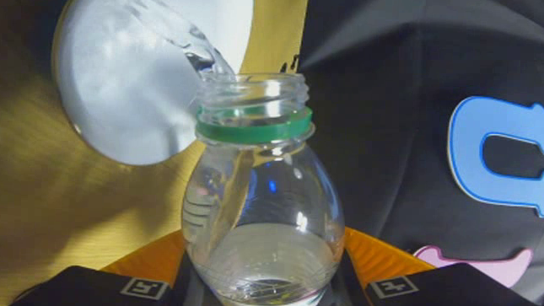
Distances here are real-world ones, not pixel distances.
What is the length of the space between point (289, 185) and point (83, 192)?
0.112 m

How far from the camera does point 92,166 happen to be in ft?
0.369

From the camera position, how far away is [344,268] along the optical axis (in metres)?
0.100

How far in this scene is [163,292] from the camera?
2.75 inches

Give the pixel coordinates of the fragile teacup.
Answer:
(150, 45)

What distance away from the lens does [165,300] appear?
2.63 inches

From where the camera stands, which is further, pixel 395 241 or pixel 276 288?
pixel 395 241

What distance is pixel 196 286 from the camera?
9.5cm

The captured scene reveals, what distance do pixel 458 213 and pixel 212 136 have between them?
463 mm

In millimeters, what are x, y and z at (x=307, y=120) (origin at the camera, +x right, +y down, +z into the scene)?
(13, -13, 91)

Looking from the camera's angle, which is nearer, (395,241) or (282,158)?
(282,158)

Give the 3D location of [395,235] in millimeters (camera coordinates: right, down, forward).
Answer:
(205, 159, 366)

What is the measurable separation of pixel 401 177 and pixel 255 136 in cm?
41.0

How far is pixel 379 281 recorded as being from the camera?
0.253 ft

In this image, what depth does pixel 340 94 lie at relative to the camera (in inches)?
21.17

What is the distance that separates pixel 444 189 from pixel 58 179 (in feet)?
1.676

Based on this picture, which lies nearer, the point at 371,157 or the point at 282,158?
the point at 282,158

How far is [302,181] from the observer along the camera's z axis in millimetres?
93
